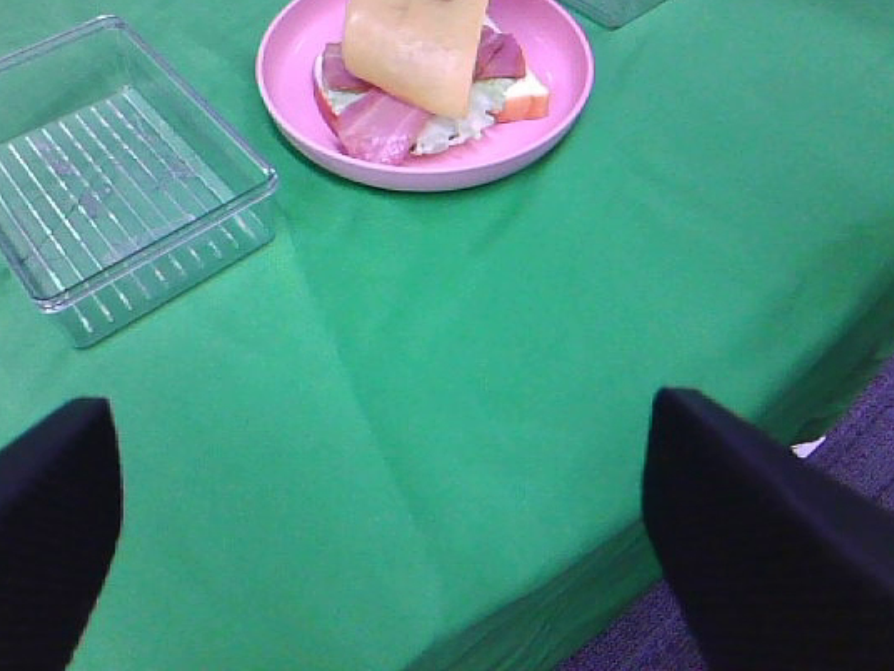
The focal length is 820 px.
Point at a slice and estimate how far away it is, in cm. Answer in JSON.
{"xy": [409, 44], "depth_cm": 46.5}
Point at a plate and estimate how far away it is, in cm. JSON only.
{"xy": [554, 44], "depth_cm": 54.3}
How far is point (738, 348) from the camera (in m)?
0.415
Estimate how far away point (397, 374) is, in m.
0.408
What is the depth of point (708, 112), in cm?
52.6
